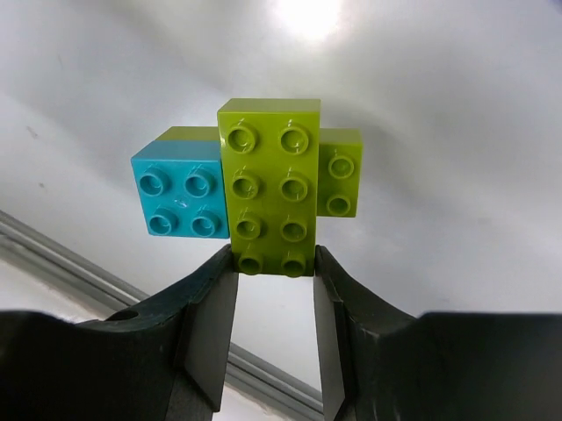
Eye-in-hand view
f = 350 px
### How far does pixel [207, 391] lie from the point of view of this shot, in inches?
The depth is 3.6 inches.

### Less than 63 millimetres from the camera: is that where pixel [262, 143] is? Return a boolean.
false

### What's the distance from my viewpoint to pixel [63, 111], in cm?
Looks like 22.9 centimetres.

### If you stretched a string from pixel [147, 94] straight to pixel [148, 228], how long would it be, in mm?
That's roughly 125 millimetres.

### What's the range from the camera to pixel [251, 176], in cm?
I'd say 10.9 centimetres.

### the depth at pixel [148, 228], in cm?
12.3 centimetres, roughly.

